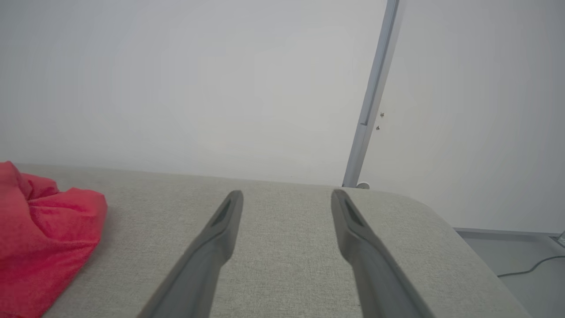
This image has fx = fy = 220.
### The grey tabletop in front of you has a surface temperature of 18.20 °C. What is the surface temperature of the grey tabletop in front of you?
18.20 °C

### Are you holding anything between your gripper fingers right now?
No, nothing.

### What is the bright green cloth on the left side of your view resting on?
The cloth on the left is red, not green, and it's resting on a grey surface.

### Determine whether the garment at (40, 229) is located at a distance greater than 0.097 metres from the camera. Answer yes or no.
yes

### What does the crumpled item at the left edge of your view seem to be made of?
It seems to be made of soft fabric.

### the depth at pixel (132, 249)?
0.260 metres

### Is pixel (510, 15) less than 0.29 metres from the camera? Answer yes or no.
no

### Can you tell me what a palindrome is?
A palindrome is a word or phrase that reads the same forwards and backwards, such as "level".

